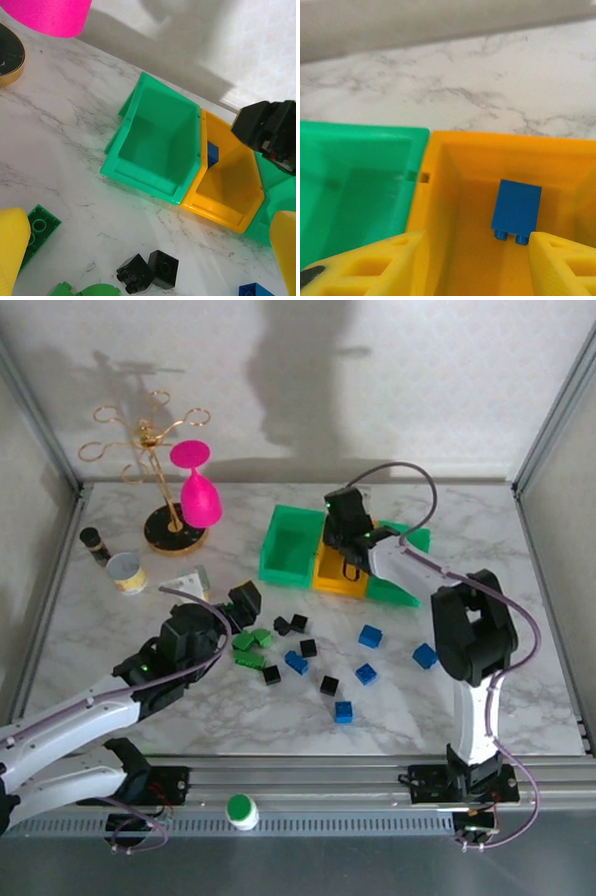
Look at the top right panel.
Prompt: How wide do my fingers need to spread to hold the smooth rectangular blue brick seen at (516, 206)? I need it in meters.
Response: 0.031 m

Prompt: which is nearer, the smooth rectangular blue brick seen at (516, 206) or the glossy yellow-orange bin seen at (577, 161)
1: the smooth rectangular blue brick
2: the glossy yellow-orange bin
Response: 2

